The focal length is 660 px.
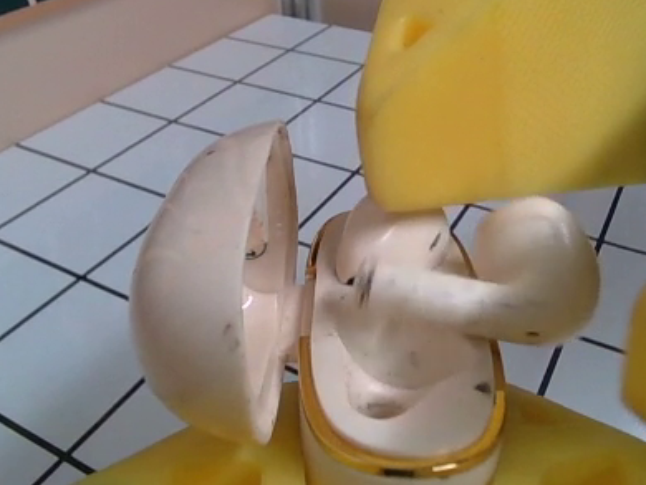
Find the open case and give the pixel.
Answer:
[395,441]

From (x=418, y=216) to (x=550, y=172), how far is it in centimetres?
1.9

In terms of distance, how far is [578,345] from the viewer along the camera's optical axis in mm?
380

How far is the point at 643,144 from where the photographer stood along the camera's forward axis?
0.094 metres

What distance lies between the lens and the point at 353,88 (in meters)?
0.670

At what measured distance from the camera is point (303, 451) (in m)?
0.070

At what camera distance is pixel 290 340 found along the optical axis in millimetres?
80

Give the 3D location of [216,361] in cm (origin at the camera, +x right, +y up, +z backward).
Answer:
(-0.9, -1.1, -6.0)

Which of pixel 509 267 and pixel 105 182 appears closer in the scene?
pixel 509 267

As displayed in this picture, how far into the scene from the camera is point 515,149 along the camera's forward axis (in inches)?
3.20

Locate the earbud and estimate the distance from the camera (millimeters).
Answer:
(511,275), 75 millimeters

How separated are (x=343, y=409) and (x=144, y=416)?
0.321m

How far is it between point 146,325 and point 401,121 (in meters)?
0.034

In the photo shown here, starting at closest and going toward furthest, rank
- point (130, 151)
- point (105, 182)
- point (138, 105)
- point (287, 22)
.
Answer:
point (105, 182)
point (130, 151)
point (138, 105)
point (287, 22)

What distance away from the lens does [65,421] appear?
1.198 feet

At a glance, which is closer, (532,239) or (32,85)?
(532,239)

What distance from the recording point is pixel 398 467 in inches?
2.44

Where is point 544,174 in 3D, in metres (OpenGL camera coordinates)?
(0.030, 0.009, -0.086)

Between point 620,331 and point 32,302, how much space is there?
369mm
